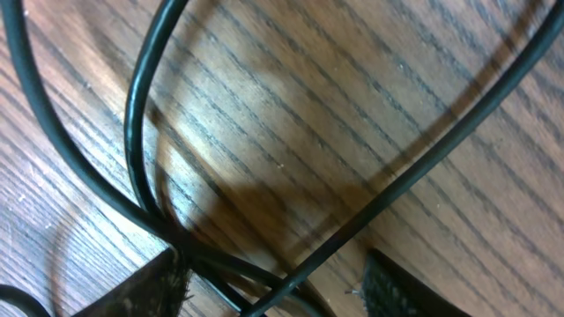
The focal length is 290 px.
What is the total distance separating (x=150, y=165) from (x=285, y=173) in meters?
0.044

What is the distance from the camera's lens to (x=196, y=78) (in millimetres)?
81

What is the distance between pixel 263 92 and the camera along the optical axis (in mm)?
81

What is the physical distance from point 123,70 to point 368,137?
7.4cm

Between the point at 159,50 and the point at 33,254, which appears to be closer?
the point at 159,50

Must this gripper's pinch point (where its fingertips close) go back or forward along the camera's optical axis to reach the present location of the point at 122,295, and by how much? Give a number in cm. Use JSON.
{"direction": "back", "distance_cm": 3.3}

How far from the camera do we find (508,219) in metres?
0.088

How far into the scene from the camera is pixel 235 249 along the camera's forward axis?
0.325ft

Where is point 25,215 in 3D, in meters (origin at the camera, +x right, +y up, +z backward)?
(-0.091, -0.021, -0.102)

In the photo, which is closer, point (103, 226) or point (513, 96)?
point (513, 96)

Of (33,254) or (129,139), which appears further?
(33,254)

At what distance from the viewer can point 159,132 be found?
88 mm

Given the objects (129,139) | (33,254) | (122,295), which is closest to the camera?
(122,295)

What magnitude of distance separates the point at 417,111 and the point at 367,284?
0.057 m

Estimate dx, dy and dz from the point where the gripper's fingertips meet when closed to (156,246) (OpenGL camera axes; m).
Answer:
(-0.044, 0.003, -0.007)

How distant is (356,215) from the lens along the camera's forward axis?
3.50 inches

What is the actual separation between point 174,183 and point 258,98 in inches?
1.56

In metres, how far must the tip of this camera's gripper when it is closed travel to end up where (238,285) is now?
0.021

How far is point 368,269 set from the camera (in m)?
0.090

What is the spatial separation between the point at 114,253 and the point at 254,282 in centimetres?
5.2

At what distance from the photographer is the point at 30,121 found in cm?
9.0

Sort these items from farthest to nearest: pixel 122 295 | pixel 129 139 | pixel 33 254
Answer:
pixel 33 254
pixel 129 139
pixel 122 295

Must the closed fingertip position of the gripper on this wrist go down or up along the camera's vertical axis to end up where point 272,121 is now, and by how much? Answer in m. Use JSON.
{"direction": "up", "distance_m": 0.045}

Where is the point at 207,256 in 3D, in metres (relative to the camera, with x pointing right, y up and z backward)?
(-0.023, -0.032, -0.092)

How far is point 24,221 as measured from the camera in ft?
0.337

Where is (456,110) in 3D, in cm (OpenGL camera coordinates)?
(4.9, 1.3, -7.8)

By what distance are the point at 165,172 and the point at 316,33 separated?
0.203 ft
